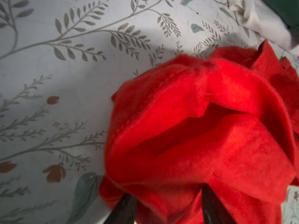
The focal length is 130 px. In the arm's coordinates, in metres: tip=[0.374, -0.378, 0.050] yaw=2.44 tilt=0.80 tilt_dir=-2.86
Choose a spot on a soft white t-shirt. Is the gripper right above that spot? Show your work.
Soft white t-shirt: at (262, 23)
Where the gripper would land: (167, 192)
Gap right in the image ~ 0.178 m
Gap up in the image ~ 0.208 m
Image right, in the arm's axes = (cos(yaw), sin(yaw)) = (cos(2.44), sin(2.44)) = (-0.764, 0.645)
Image up, in the arm's axes = (-sin(yaw), cos(yaw)) = (-0.645, -0.764)
Move = gap right * image right + gap up * image up = 0.178 * (-0.764, 0.645) + 0.208 * (-0.645, -0.764) = (-0.270, -0.044) m
New position = tip + move = (0.374, -0.378) + (-0.270, -0.044) = (0.104, -0.422) m
Length of the move = sqrt((-0.270)**2 + (-0.044)**2) = 0.274 m
Lined up (within 0.02 m)? 0.274 >= 0.02, so no
